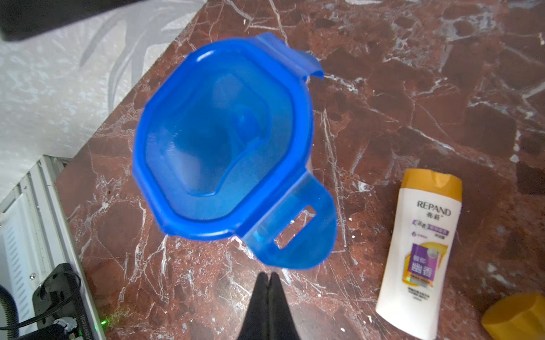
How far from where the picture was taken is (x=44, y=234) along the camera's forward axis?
321 millimetres

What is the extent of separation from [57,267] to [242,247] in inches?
11.50

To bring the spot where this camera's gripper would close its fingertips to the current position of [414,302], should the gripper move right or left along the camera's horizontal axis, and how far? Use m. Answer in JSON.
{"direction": "right", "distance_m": 0.110}

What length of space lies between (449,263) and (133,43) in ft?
1.750

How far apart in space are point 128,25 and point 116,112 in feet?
0.476

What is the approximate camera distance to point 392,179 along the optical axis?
7.40 inches

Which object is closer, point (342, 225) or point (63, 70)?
point (342, 225)

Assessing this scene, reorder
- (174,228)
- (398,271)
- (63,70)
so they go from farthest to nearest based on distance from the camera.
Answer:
(63,70)
(398,271)
(174,228)

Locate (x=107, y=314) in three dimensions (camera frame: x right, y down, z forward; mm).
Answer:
(-208, 177, 251)

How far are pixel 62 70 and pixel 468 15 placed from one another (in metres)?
0.563

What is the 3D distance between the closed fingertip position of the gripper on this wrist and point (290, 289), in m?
0.118

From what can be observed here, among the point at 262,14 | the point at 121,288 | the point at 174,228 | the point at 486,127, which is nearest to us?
the point at 174,228

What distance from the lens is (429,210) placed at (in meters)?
0.154

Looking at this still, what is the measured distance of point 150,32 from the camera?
361 mm

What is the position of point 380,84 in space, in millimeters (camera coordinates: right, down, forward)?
(127, -89, 211)

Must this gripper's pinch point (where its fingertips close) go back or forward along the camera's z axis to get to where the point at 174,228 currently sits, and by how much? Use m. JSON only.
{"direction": "back", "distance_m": 0.017}

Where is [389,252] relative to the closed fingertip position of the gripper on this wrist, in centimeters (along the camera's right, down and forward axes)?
(10.6, 1.5, 6.9)

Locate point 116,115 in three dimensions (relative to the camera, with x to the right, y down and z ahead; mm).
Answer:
(-262, -91, 336)

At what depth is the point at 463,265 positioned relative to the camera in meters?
0.159

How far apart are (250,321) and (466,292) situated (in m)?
0.195

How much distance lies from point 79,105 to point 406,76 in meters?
0.528

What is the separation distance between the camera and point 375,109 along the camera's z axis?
0.207 metres

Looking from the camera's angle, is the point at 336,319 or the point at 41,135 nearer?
the point at 336,319

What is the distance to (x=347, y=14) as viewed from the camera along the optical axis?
24.4cm

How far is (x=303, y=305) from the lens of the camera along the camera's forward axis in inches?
7.34

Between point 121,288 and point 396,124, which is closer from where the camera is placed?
point 396,124

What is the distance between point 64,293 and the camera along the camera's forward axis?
0.873ft
